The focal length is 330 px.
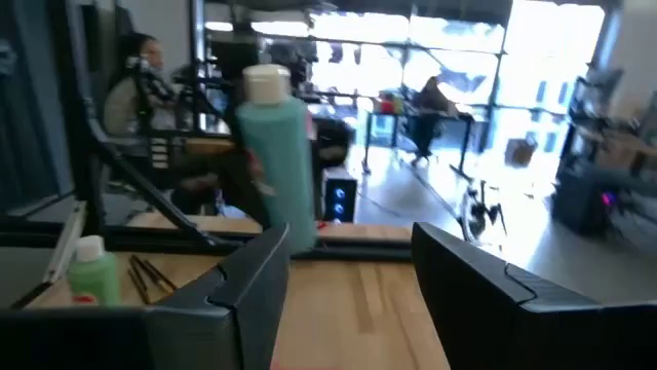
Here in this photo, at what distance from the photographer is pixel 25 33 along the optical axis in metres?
2.508

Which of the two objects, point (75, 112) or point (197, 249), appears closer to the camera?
point (75, 112)

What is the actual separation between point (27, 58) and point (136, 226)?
279.7 cm

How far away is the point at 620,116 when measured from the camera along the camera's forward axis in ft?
10.431

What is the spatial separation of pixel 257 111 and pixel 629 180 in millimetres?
3651

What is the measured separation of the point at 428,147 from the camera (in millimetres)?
4502

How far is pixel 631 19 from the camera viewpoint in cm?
333.2

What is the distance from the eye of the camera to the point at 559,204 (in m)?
3.199

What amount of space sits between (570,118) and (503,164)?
0.902 metres

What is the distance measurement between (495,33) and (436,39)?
2.246 feet

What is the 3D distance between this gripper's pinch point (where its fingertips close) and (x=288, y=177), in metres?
0.181

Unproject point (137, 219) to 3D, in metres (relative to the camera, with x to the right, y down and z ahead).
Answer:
(-0.452, 0.088, 0.794)

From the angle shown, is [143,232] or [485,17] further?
[485,17]

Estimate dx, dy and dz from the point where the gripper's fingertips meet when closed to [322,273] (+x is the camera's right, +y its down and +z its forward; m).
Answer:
(-0.018, 0.160, 0.545)

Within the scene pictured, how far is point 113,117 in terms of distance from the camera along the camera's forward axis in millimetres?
1707

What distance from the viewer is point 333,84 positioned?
4.277 m

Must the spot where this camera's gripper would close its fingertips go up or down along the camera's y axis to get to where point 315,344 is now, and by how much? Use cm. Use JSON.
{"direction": "down", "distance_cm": 21.5}

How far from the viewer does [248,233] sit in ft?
2.426

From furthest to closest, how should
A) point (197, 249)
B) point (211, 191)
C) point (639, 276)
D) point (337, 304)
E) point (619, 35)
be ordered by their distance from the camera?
point (619, 35) → point (639, 276) → point (197, 249) → point (337, 304) → point (211, 191)

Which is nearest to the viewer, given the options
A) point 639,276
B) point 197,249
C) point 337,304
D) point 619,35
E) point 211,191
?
point 211,191

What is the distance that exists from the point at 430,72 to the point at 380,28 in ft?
2.705

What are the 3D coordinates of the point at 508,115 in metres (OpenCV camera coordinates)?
(2.317, -0.849, 4.229)

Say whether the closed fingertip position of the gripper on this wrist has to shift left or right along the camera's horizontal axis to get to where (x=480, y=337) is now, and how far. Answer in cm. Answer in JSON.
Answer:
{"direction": "right", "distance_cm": 2.2}

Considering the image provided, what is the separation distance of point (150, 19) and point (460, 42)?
3356mm

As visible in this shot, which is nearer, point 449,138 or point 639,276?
point 639,276

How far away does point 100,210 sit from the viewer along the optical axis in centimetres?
65.1

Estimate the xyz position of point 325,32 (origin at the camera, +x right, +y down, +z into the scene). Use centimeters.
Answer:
(-0.8, -183.2, 407.8)
